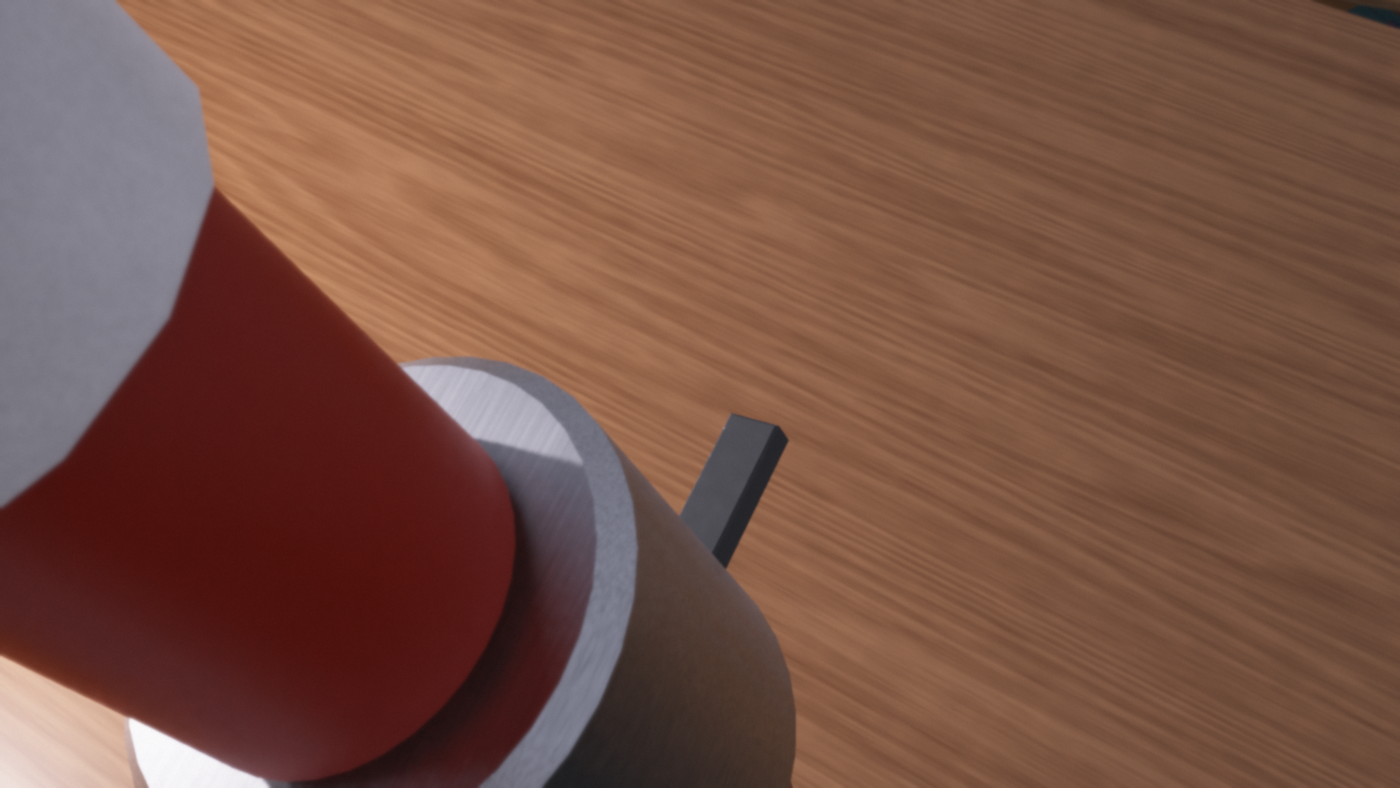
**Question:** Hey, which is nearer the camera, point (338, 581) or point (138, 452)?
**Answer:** It's point (138, 452).

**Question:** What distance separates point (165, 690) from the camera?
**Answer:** It's roughly 138 millimetres from the lens.

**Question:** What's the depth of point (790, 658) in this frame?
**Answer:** That's 501 millimetres.

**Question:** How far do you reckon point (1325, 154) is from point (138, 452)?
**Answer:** roughly 623 millimetres

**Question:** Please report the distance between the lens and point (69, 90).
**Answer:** 104 millimetres, roughly.

